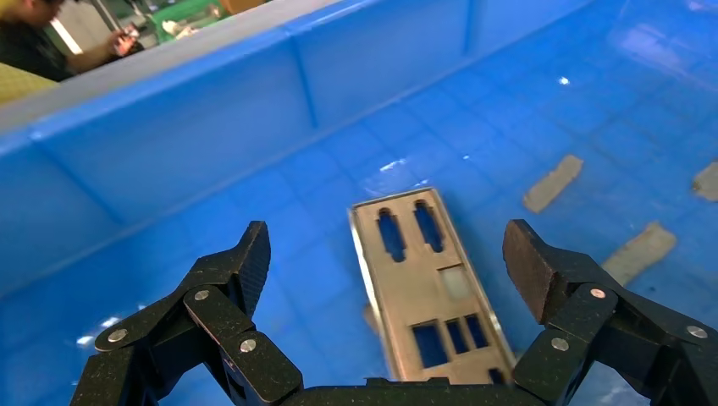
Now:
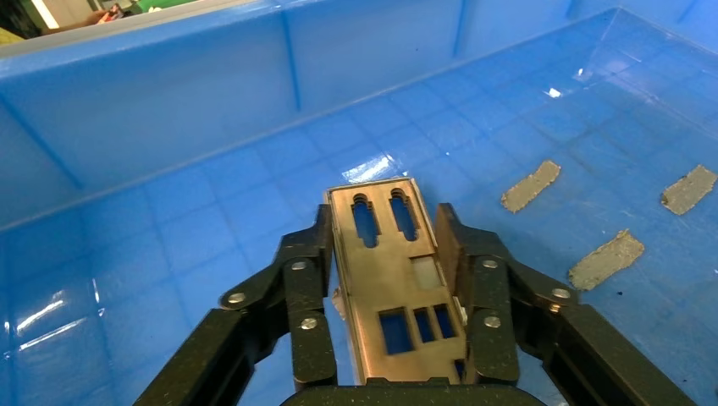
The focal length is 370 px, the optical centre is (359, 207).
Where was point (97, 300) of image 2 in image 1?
hidden
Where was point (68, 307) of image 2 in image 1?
hidden
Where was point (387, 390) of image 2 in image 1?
on the gripper
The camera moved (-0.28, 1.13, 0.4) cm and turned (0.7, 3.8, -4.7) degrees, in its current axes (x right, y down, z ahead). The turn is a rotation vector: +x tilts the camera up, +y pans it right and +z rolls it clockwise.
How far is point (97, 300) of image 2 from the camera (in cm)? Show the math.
Match in image 1: hidden, so can't triangulate
Estimated depth ≈ 19.1 cm
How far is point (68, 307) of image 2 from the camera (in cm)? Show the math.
Match in image 1: hidden, so can't triangulate
Estimated depth ≈ 18.9 cm
